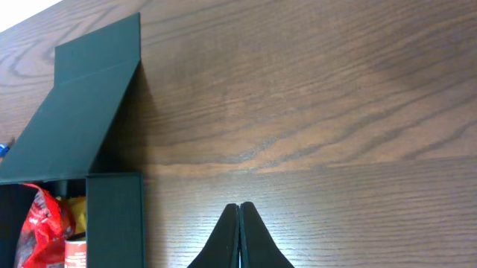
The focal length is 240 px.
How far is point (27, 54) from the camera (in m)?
0.47
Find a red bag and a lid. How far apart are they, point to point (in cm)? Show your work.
Red bag: at (48, 224), depth ≈ 29.6 cm
Lid: at (52, 153), depth ≈ 30.2 cm
Difference across the image ≈ 8.7 cm
Depth difference = 30.2 - 29.6 = 0.6 cm
Total distance = √(difference across the image² + depth difference²) = √(8.7² + 0.6²) = 8.7 cm
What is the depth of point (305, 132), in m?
0.25
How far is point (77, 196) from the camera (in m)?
0.37
